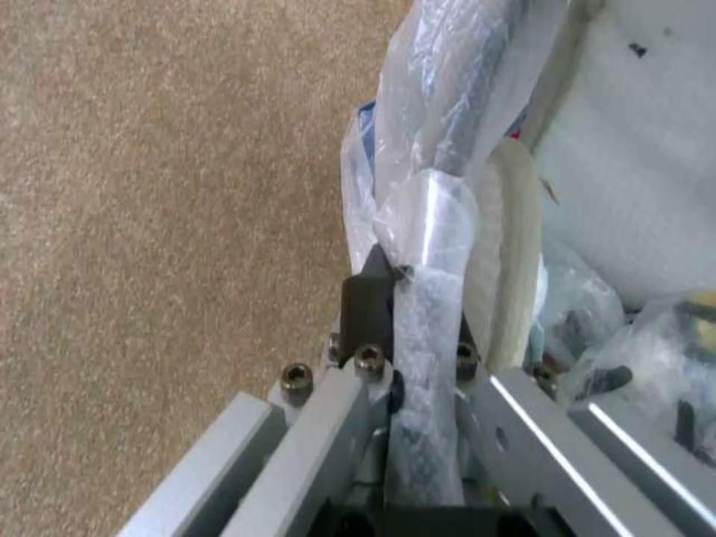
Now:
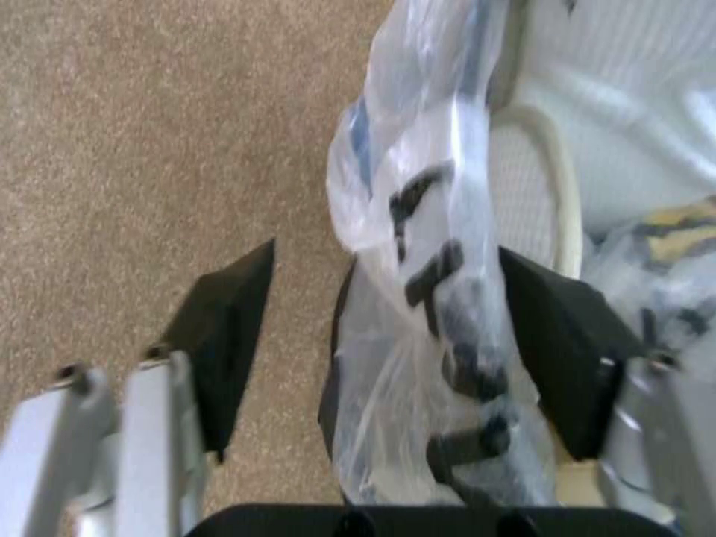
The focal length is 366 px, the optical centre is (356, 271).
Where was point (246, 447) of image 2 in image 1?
hidden
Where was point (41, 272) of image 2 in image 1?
[30, 277]
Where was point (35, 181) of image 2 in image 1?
[27, 182]
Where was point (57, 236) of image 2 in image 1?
[48, 240]
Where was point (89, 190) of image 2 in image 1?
[83, 193]
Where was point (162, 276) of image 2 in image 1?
[158, 284]
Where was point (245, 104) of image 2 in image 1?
[248, 109]
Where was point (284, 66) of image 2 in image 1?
[289, 71]
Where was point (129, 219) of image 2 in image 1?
[124, 224]
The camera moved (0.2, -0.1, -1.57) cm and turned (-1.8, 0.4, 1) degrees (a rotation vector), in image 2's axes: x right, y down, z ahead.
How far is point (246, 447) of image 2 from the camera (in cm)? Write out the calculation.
Match in image 1: hidden, so can't triangulate
Depth ≈ 31.8 cm
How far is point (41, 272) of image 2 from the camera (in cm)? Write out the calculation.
Match in image 1: (30, 277)
Lens distortion: small
Corrected for the turn = (30, 277) rotated by (1.8, -0.4, -1) degrees = (26, 271)
Parallax in x = 26 - 41 = -15 px
Pixels from centre = 26 - 356 = -330 px
Depth = (focal length · move right - pixels from centre · move ahead) / parallax = (366 · 0.2 - (-330) · (-1.57)) / (-15) = (73.2 - 518.1) / (-15) = -444.9 / (-15) = 29.7 cm
